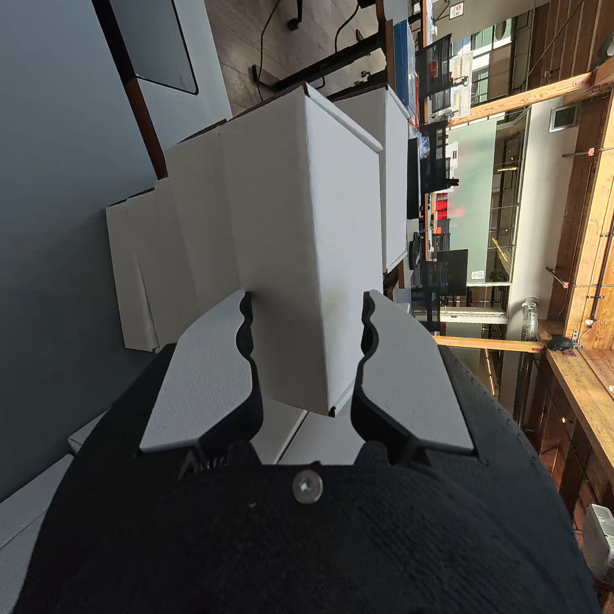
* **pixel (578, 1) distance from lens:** 4.51 m.
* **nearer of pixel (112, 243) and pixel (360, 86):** Pixel (112, 243).
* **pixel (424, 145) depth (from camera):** 1.65 m.
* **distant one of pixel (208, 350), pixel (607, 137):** Pixel (607, 137).
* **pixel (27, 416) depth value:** 0.22 m.
